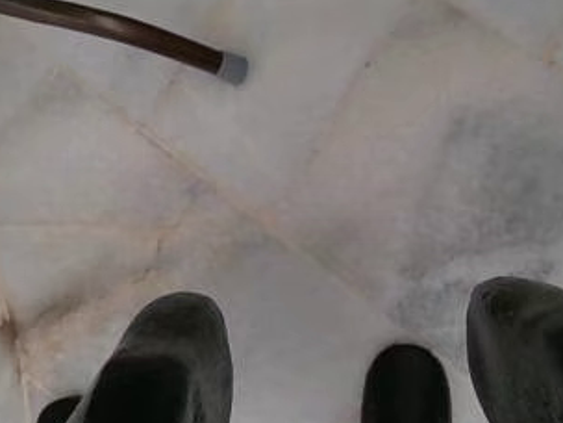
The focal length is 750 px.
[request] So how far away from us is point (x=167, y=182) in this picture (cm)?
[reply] 68.3
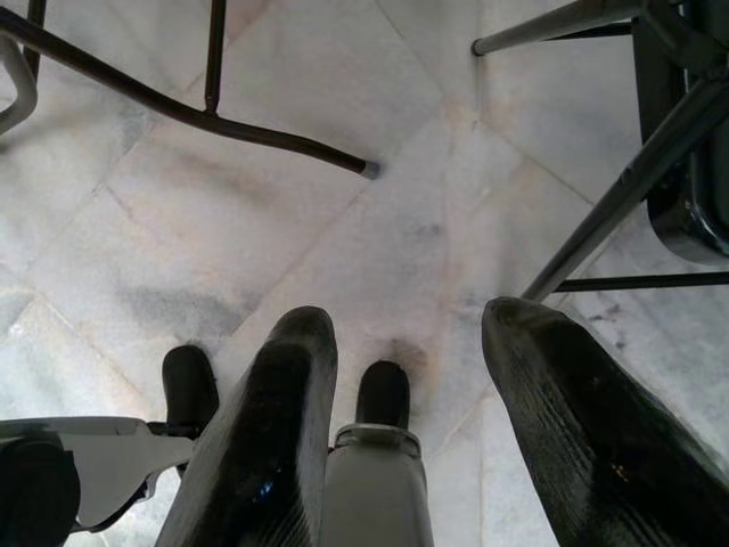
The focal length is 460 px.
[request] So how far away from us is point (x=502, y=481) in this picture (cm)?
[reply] 63.0
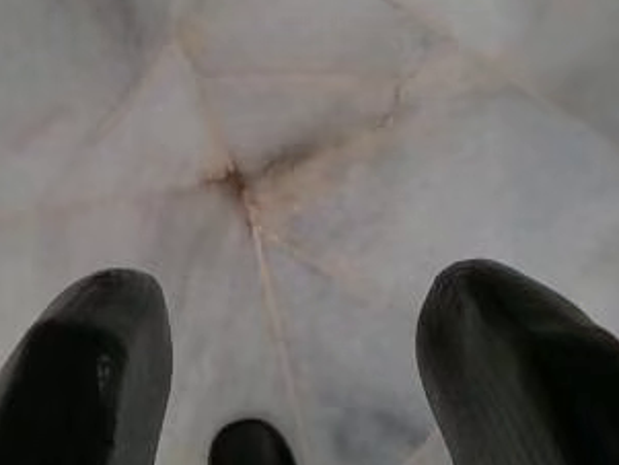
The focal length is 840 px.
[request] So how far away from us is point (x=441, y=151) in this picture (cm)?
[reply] 72.6
